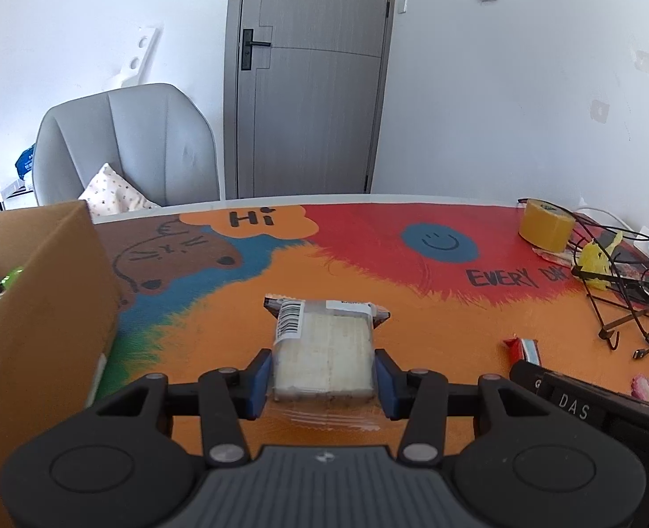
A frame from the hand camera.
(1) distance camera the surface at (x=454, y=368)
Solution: 209 millimeters.
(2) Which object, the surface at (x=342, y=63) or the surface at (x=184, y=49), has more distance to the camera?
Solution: The surface at (x=342, y=63).
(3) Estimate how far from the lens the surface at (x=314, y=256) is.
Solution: 314 millimeters.
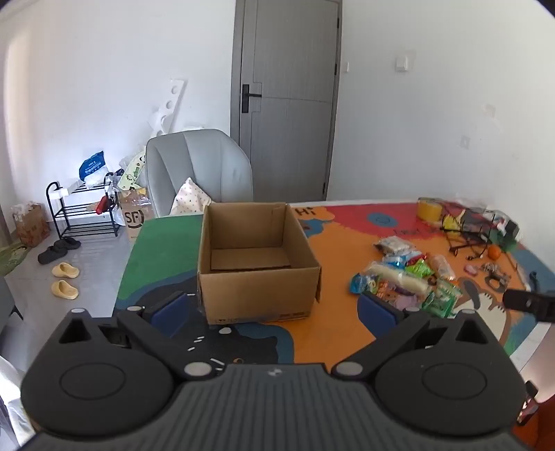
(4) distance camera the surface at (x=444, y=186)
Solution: 1007 millimeters.
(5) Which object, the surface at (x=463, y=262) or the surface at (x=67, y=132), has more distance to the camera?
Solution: The surface at (x=67, y=132).
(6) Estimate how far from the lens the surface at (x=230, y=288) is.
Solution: 304 millimeters.
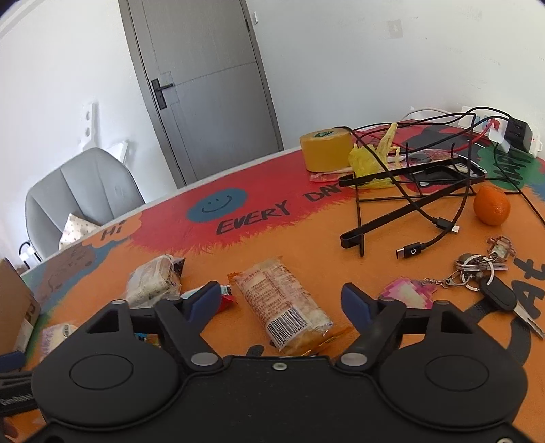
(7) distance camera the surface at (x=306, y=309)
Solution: 151 millimeters.
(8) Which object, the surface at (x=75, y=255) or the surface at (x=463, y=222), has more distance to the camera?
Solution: The surface at (x=75, y=255).
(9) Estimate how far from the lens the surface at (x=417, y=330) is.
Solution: 79 millimeters.
